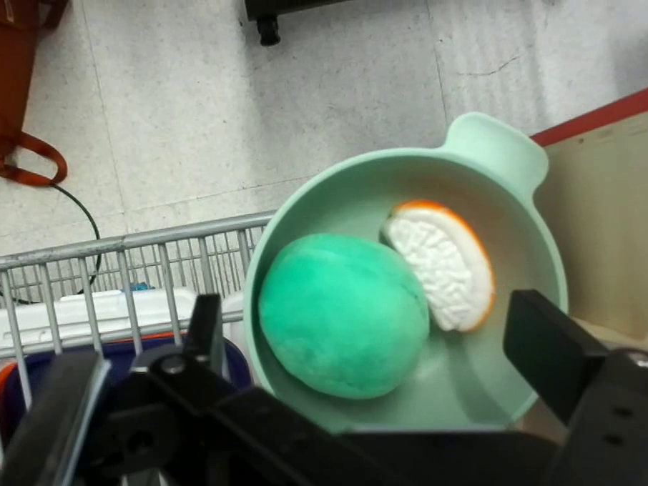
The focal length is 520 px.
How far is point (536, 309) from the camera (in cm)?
14.4
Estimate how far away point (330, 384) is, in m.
0.189
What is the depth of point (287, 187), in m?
0.941
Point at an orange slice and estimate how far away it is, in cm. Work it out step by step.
Position in the image: (445, 264)
Edge pixels: (410, 201), (482, 323)
Span in the image = √((482 - 410)² + (323 - 201)²) = 142 px
Actual span ≈ 5.6 cm
Depth = focal length × actual span / span in the image = 520 × 5.6 / 142 = 20.5 cm
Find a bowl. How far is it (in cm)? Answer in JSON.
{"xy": [388, 179], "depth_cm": 20.6}
